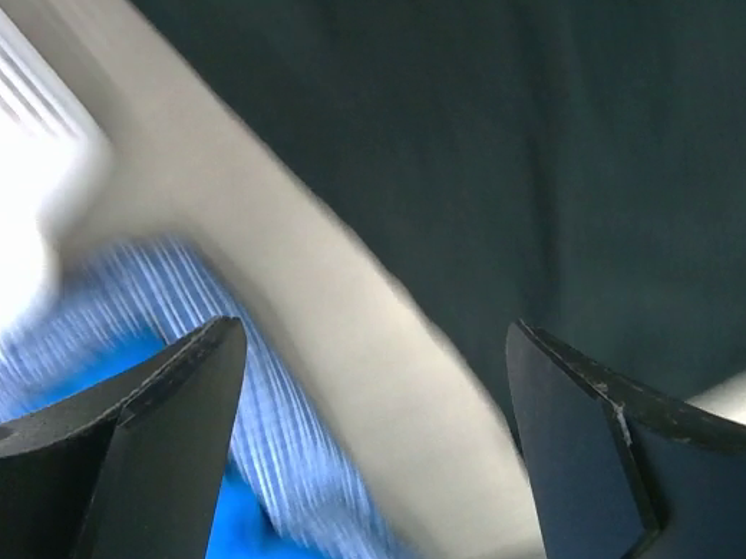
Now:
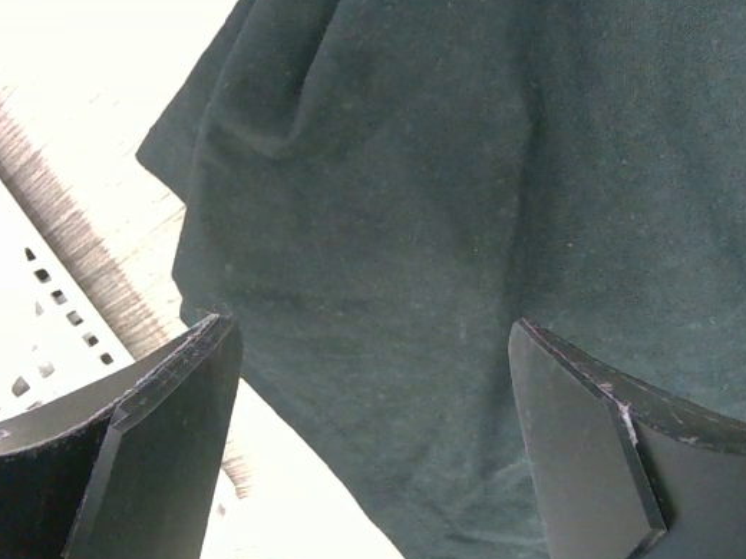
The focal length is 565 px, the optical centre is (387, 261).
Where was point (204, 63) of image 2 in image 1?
out of view
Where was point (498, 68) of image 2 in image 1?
out of view
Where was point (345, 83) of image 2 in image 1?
out of view
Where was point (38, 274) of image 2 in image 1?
out of view
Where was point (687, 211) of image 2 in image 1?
out of view
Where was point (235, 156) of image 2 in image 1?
out of view
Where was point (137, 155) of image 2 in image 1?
out of view
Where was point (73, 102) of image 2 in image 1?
out of view
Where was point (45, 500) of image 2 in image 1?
on the gripper
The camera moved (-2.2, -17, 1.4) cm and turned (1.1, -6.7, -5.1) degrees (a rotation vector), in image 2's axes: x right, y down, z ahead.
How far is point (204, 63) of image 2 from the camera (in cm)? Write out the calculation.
Match in image 1: out of view, so can't triangulate
Depth by eye: about 19.4 cm
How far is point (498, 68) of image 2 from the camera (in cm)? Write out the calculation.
Match in image 1: out of view, so can't triangulate
Depth by eye: about 16.5 cm
